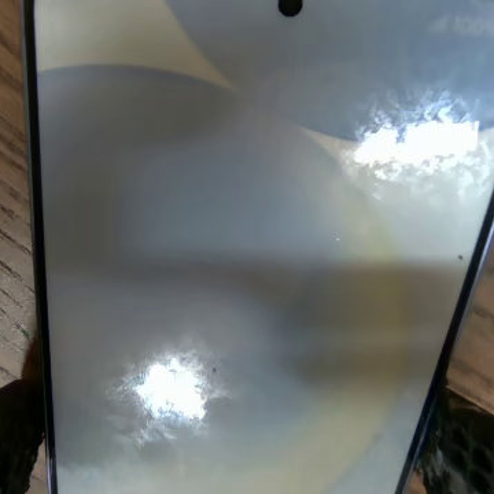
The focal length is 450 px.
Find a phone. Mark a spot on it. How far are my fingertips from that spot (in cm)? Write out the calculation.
Where the fingertips would meet: pixel (229, 405), depth ~ 9.5 cm
Phone: pixel (276, 139), depth ~ 7.3 cm
Forward = object depth - fingertip depth = 7.3 - 9.5 = -2.2 cm
Right of the fingertips ~ 0.8 cm
Down from the fingertips ~ -5.1 cm
Distance = sqrt(forward**2 + right**2 + down**2) = sqrt((-2.2)**2 + 0.8**2 + (-5.1)**2) = 5.6 cm
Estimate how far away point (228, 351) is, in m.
0.087
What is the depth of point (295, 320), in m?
0.084
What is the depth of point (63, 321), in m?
0.086
